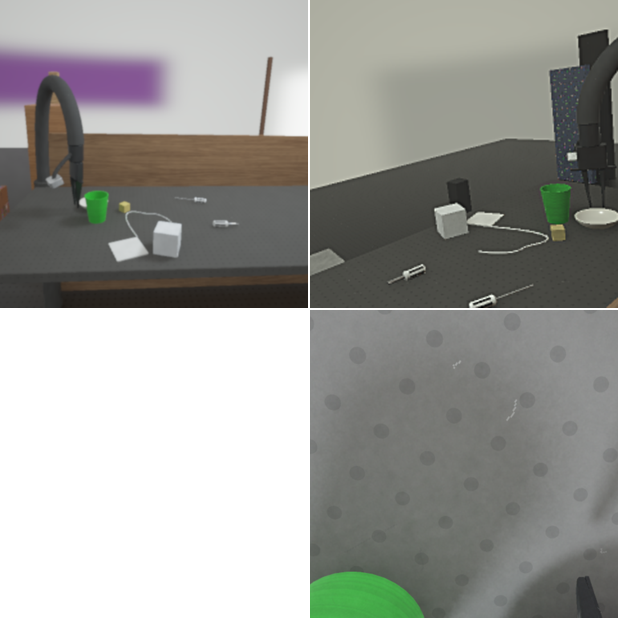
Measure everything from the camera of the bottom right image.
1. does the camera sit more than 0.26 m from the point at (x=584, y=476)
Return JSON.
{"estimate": false}
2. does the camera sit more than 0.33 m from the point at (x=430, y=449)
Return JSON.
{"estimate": false}
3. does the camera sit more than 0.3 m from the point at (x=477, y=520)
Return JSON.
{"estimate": false}
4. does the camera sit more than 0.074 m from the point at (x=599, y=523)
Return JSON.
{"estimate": true}
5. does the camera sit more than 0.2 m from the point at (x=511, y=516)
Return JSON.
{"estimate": false}
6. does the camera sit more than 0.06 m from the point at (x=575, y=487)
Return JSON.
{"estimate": true}
